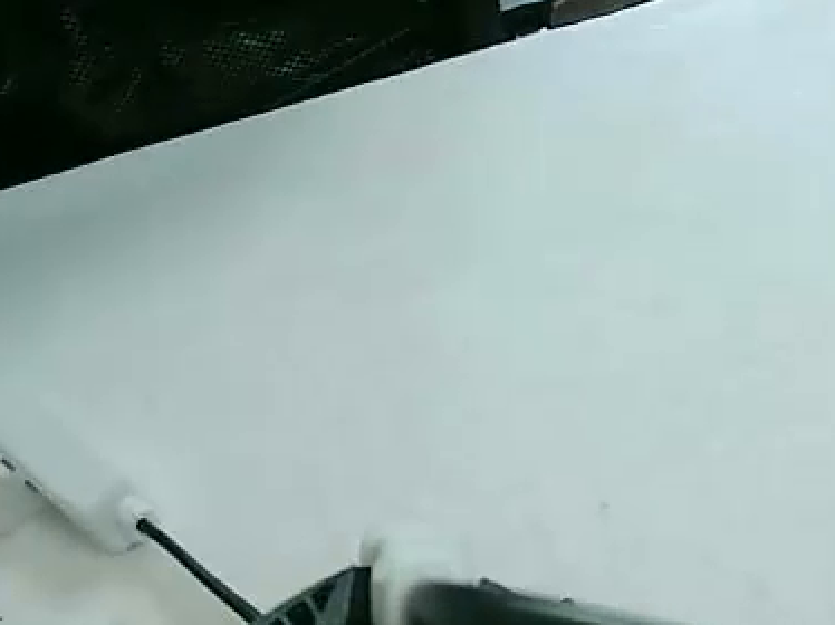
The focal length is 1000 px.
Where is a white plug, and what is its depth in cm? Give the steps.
Position in the image: (36, 447)
Edges: (7, 421), (142, 538)
Span in the image = √((142 − 7)² + (538 − 421)²) = 179 px
Real span ≈ 5.3 cm
Depth = focal length × real span ÷ span in the image = 1000 × 5.3 ÷ 179 = 29.6 cm
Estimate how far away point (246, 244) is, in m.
0.371
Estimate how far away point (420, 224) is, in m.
0.357
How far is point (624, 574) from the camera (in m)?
0.258
